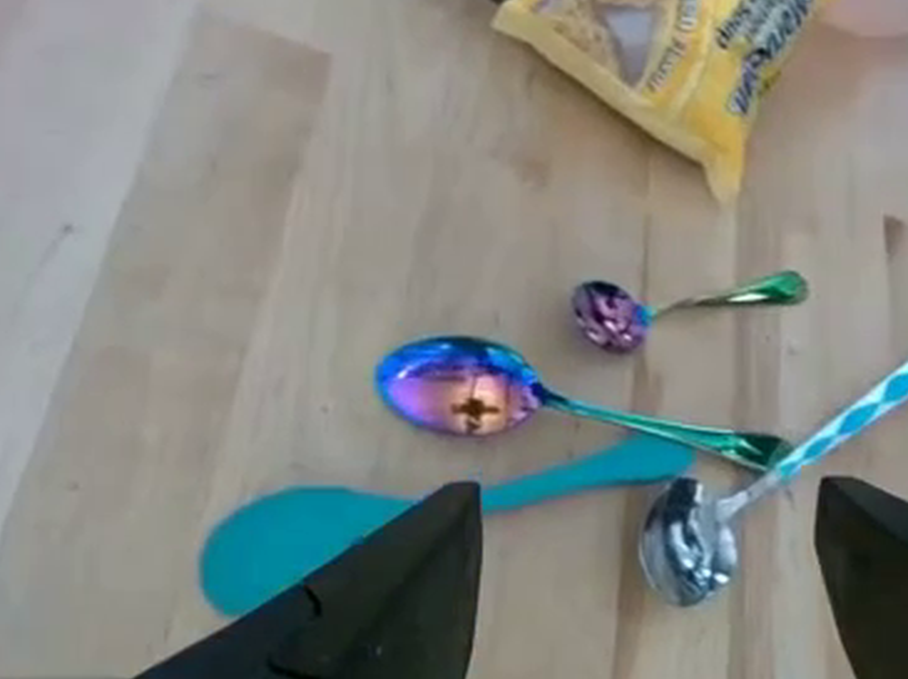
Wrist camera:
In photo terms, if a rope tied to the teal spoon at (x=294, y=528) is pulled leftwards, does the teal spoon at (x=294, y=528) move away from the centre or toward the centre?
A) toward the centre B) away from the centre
B
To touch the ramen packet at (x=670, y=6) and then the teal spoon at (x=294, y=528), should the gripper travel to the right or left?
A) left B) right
A
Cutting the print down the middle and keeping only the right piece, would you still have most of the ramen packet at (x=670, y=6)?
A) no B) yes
B
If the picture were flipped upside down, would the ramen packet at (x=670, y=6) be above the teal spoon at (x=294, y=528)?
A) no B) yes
A
